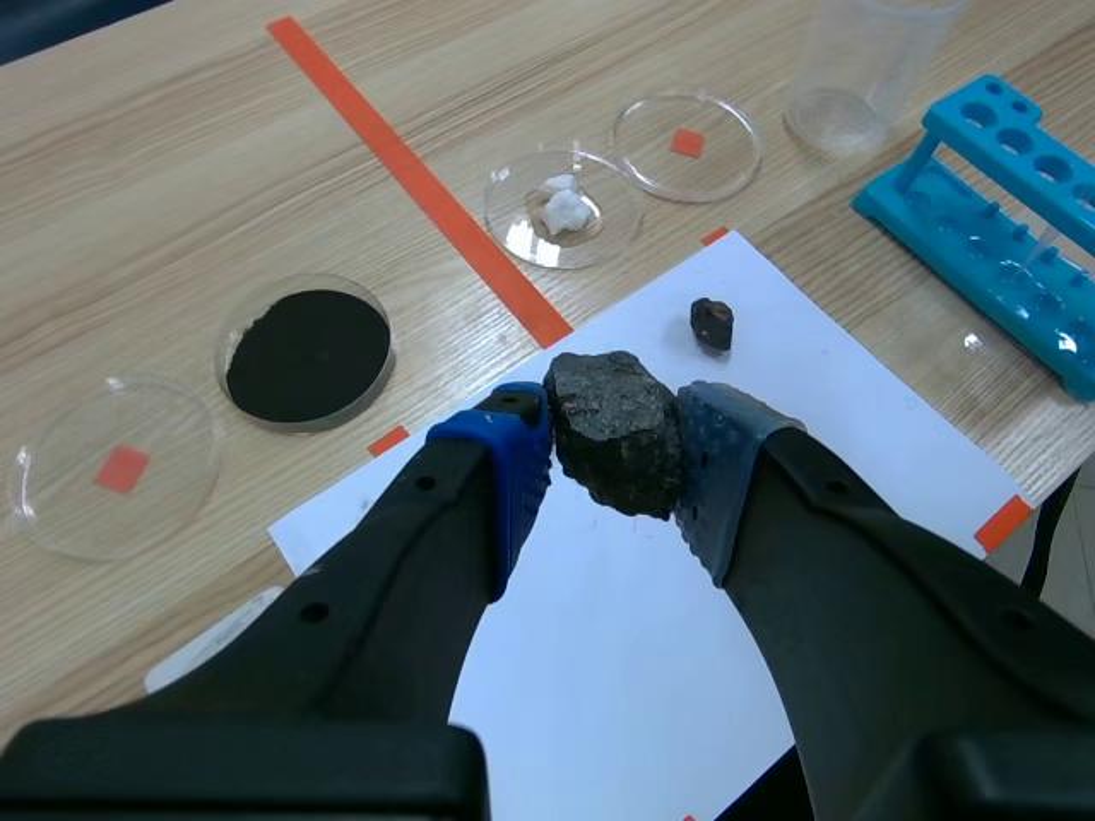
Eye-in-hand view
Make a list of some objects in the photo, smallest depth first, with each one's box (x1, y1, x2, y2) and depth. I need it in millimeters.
1. white paper sheet: [270, 234, 1020, 821]; 274 mm
2. clear petri dish: [10, 376, 221, 561]; 309 mm
3. petri dish with black powder: [216, 274, 394, 433]; 334 mm
4. blue test tube rack: [852, 75, 1095, 402]; 347 mm
5. clear plastic cup: [785, 0, 965, 152]; 367 mm
6. white chunk: [541, 190, 592, 236]; 367 mm
7. white chunk: [539, 174, 578, 195]; 377 mm
8. clear petri dish: [484, 149, 642, 269]; 386 mm
9. clear petri dish: [611, 91, 763, 202]; 410 mm

